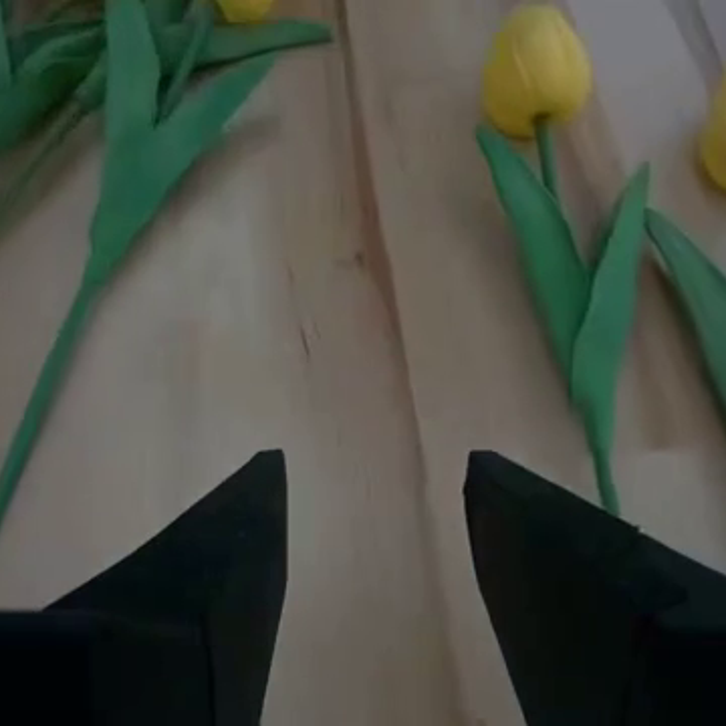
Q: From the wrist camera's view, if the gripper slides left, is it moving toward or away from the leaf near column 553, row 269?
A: away from
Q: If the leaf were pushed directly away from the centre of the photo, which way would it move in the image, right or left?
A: right
